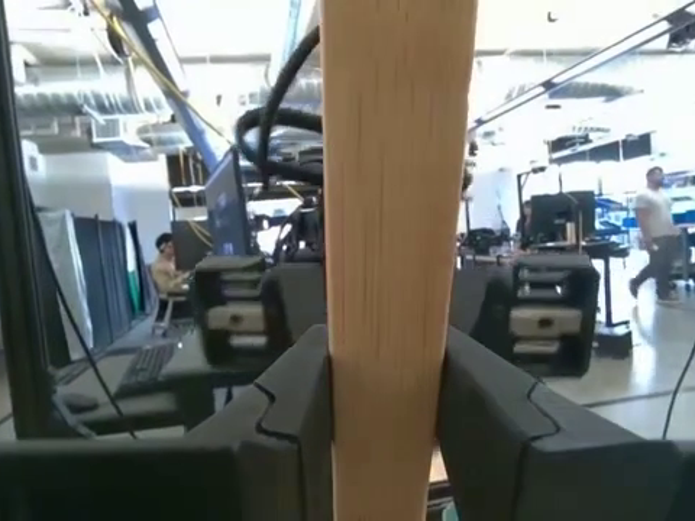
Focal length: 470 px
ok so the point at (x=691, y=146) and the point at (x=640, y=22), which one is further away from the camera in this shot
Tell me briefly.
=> Probably the point at (x=691, y=146).
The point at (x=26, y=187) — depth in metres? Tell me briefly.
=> The point at (x=26, y=187) sits about 0.58 meters away.
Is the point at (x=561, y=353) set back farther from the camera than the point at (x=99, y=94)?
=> no
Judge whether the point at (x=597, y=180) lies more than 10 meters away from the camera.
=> no
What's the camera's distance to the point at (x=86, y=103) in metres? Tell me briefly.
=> Looks like 4.72 meters.
